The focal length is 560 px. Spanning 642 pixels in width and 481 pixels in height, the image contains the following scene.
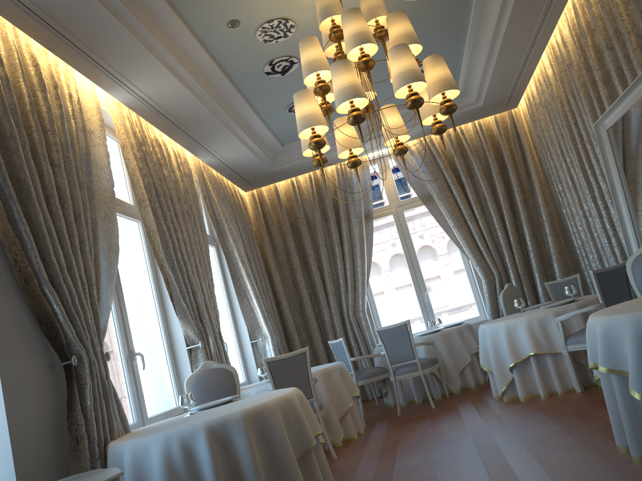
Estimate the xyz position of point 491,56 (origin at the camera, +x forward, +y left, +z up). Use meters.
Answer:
(7.29, -2.23, 2.42)

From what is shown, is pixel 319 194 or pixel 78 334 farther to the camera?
pixel 319 194

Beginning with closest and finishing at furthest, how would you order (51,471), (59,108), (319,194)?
(51,471), (59,108), (319,194)

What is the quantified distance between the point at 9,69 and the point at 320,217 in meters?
6.00

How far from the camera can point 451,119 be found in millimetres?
4525

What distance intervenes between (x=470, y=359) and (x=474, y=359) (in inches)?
8.6

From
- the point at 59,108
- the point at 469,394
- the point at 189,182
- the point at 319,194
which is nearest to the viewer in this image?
the point at 59,108

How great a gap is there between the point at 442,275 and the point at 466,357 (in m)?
8.61

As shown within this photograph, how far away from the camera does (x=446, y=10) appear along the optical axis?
6.27 meters

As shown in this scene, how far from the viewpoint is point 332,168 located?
33.0 ft

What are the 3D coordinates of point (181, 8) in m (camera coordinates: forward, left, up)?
(5.04, 1.26, 2.10)

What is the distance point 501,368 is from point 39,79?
529 centimetres

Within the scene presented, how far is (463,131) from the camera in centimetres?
959

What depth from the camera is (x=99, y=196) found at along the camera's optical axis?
16.9 ft

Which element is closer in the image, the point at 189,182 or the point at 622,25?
the point at 622,25

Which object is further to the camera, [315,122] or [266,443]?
[315,122]

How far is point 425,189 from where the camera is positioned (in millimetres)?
9720

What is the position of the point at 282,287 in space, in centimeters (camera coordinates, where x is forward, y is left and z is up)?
(968, 67, -82)

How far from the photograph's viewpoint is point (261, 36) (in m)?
5.77

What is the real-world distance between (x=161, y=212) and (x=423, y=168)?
494 centimetres

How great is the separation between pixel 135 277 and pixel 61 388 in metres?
2.55

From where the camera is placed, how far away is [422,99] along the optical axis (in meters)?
4.18

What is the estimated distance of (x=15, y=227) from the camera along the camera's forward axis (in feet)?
12.4
